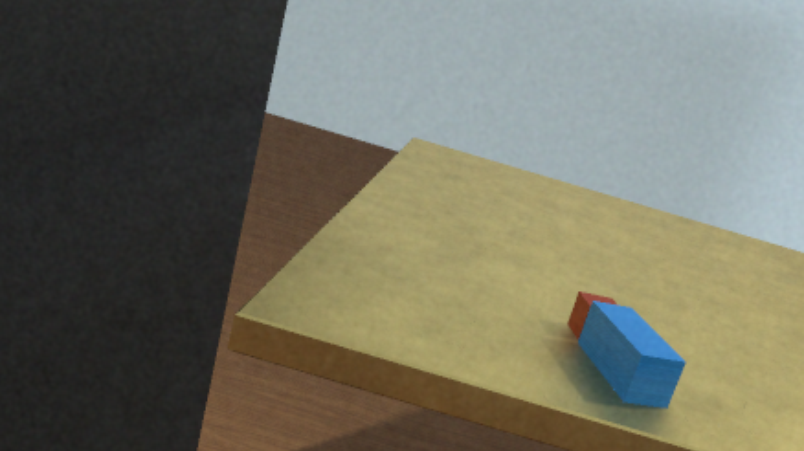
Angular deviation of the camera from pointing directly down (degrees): 74°
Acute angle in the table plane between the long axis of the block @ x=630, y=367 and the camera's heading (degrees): 14°
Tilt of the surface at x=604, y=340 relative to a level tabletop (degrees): 90°
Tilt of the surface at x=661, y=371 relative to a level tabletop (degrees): 90°
